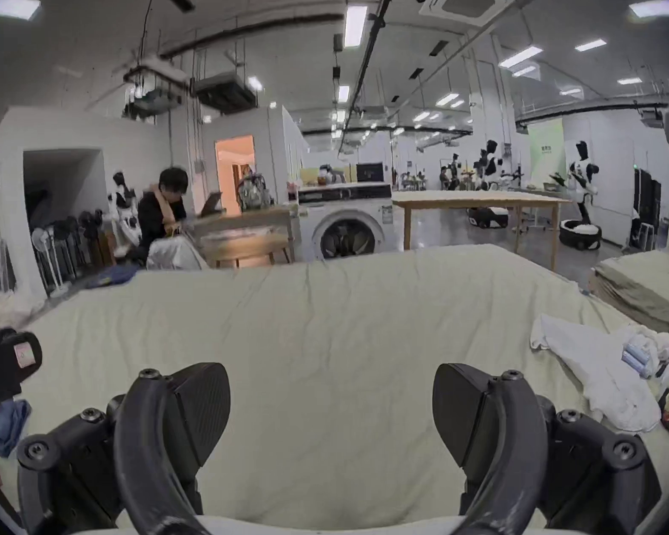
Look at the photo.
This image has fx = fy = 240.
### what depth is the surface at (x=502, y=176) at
About 3355 mm.

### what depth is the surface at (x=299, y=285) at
About 752 mm.

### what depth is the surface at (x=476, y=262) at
About 792 mm.

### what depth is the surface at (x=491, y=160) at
About 3308 mm.

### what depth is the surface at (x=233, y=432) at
About 284 mm.

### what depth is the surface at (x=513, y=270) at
About 694 mm.

